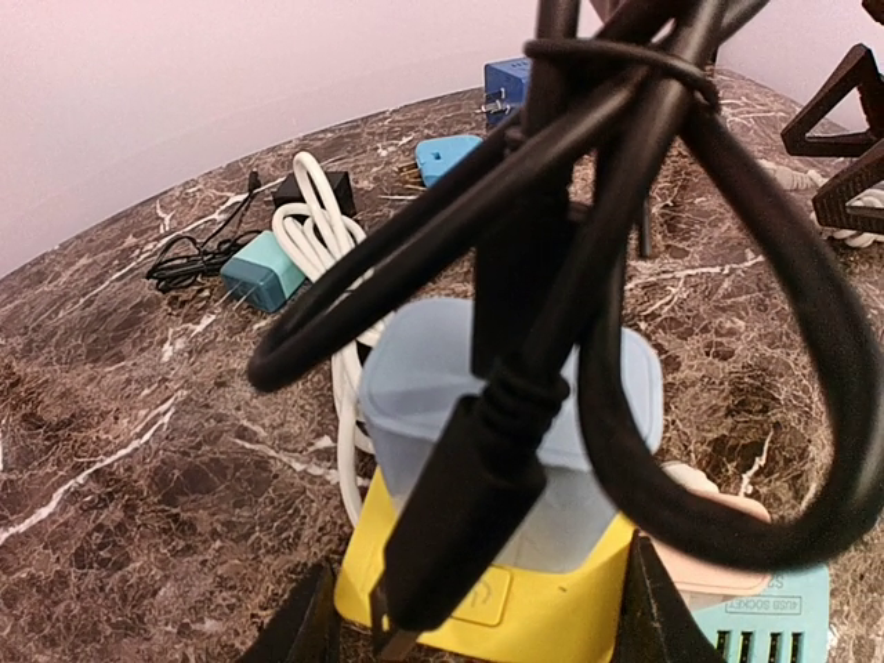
right or left: the light blue plug at (778, 625) position relative to gripper in the photo? right
To reach the black plug at (484, 477), which way would the pale blue adapter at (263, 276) need to slide across the image, right or left? right
To get the pale blue adapter to the black plug at (484, 477), which way does it have to go in the frame: down or up? down
If the light blue plug at (778, 625) were slid to the black plug at (484, 477), which way would it move in the image, down or up? up
